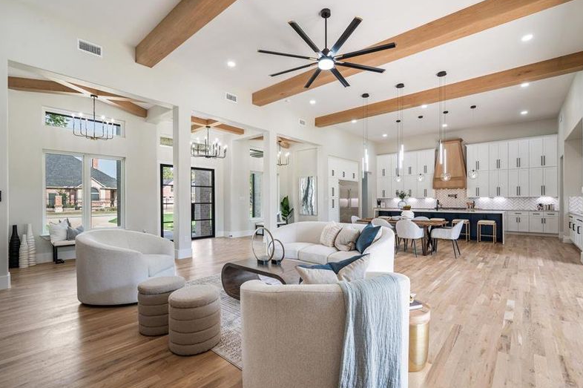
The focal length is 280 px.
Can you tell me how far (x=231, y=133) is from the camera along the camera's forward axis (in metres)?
8.85

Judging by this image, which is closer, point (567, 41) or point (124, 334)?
point (124, 334)

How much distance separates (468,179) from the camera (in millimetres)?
9221

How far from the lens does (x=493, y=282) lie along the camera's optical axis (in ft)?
12.6

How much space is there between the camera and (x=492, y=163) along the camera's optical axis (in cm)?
874

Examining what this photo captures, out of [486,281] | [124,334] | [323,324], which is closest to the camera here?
[323,324]

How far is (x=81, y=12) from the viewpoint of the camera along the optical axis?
409 cm

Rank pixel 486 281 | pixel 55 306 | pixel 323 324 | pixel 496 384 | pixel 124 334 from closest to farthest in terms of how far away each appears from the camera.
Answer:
pixel 323 324 < pixel 496 384 < pixel 124 334 < pixel 55 306 < pixel 486 281

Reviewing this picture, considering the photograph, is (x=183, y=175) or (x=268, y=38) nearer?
(x=268, y=38)

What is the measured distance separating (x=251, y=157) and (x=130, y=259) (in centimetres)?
676

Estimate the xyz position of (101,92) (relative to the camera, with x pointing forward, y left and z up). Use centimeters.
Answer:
(583, 377, 202)

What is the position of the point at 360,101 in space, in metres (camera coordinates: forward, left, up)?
(7.17, -1.80, 2.39)

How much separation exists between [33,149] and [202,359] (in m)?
5.81

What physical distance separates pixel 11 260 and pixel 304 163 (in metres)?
7.40

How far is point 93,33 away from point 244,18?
245 centimetres

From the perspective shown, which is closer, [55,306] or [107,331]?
[107,331]

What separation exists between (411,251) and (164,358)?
5606mm

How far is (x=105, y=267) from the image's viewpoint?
124 inches

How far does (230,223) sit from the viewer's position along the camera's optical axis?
901 centimetres

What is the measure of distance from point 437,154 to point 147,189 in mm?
9418

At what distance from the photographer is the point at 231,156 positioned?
9.03m

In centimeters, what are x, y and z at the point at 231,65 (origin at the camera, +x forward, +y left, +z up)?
(539, 112, 241)

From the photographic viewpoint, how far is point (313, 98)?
6.97 metres
